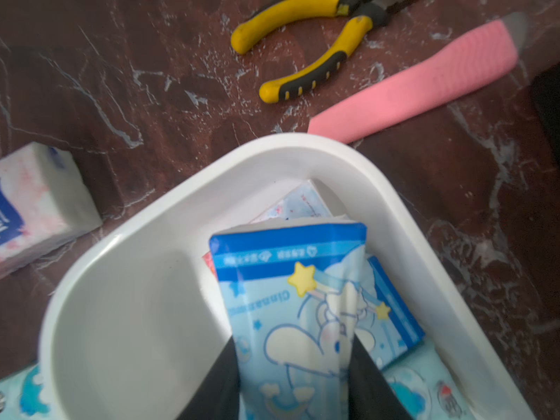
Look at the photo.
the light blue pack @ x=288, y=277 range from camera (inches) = 2.8
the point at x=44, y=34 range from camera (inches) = 6.8
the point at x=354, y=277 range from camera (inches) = 2.9
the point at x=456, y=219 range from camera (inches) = 6.2
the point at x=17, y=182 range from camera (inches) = 5.5
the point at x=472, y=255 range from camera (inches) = 6.2
